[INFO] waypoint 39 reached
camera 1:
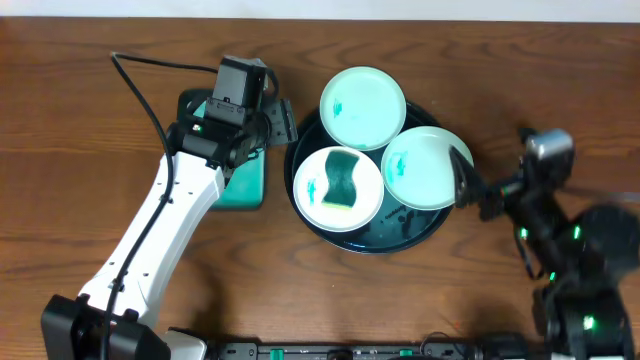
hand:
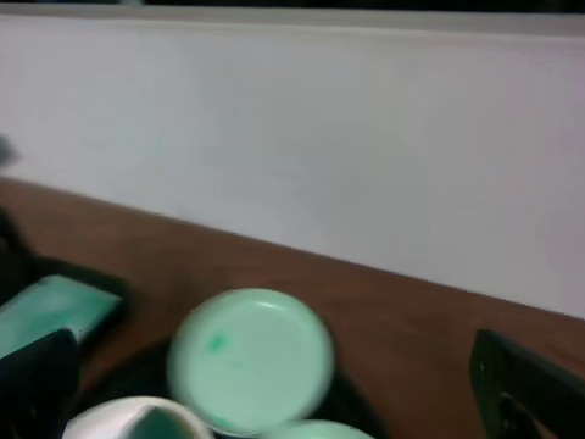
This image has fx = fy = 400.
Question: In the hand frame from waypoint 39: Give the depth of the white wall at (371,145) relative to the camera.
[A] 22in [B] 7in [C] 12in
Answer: [A]

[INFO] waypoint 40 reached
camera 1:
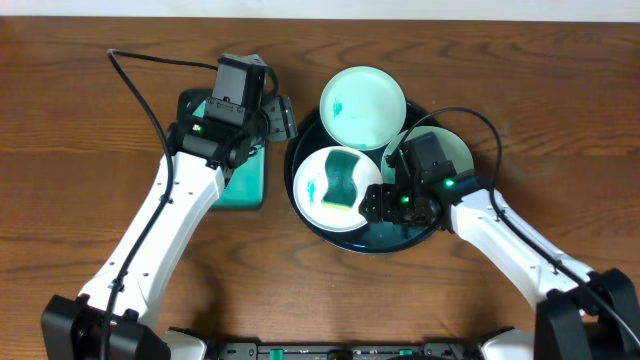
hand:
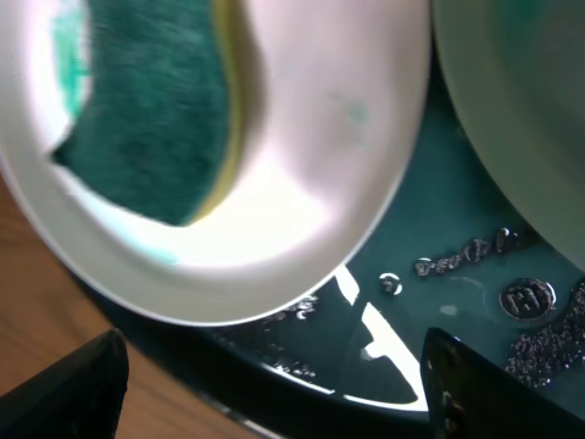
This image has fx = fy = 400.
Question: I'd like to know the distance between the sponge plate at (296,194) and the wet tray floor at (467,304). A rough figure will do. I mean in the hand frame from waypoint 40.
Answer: 3in

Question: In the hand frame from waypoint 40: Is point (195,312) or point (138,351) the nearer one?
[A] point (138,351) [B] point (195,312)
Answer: [B]

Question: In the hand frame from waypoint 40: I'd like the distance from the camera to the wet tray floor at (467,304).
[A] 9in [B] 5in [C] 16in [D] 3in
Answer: [B]

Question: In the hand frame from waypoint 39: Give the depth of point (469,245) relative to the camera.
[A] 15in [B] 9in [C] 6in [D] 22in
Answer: [D]

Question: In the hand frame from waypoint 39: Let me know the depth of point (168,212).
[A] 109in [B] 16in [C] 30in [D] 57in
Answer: [C]

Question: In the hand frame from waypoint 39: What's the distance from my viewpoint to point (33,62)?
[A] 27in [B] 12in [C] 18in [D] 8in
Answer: [A]

